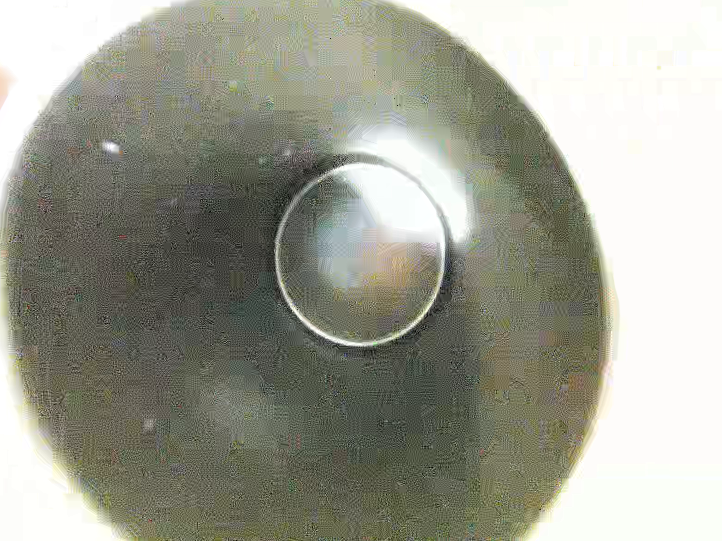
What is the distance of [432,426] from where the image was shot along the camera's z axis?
0.270 feet

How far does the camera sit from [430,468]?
7.1cm

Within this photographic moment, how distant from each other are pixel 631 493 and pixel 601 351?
0.065 feet

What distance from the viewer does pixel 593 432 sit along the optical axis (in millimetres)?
51

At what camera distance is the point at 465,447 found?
70 millimetres

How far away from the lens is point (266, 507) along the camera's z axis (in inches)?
2.58

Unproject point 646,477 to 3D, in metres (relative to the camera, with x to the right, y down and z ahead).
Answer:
(0.043, 0.029, 0.044)

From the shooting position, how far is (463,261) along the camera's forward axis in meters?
0.108

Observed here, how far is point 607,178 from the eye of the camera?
4.8 cm

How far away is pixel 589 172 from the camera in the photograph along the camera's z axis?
0.048 meters

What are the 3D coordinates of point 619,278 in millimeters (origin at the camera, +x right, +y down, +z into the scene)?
(42, 1, 48)

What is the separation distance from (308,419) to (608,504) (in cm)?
7.0

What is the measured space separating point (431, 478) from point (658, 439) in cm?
4.3

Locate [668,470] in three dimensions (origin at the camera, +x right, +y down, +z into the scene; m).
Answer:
(0.052, 0.032, 0.050)

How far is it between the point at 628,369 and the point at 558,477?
0.068 ft

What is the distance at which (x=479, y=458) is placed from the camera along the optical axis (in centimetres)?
6.6

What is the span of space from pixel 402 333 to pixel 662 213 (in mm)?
89

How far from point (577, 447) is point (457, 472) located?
2.9cm
